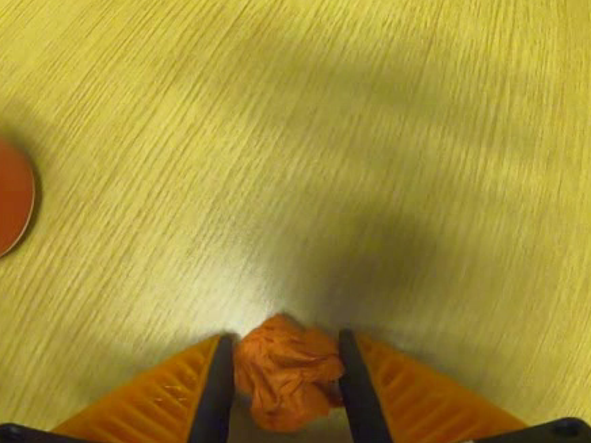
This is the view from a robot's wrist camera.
Which is the far one, the pale wood-grain desktop at <447, 57> or the surface at <571, 381>? Return JSON.
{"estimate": "pale wood-grain desktop at <447, 57>"}

Which is the far one, the surface at <382, 29> or the surface at <504, 329>? Return JSON.
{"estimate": "surface at <382, 29>"}

What's the depth of the surface at <145, 159> in this frame? Use inches. Return JSON.
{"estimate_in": 6.8}

Report the point-to-point distance between the pale wood-grain desktop at <447, 57> and the surface at <495, 123>. Use inches. Return JSON.
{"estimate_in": 1.7}

